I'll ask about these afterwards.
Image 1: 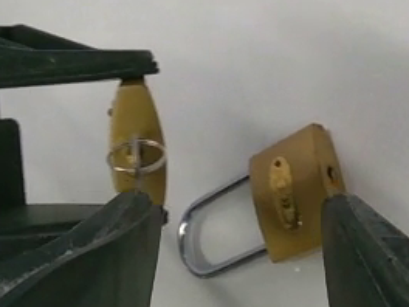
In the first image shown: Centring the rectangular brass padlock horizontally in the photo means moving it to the left.
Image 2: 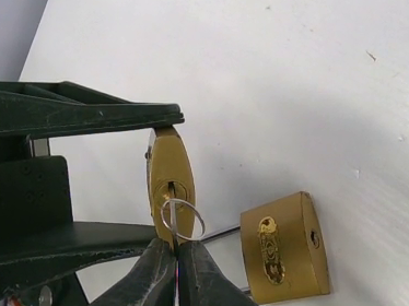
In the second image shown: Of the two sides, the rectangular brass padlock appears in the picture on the right.
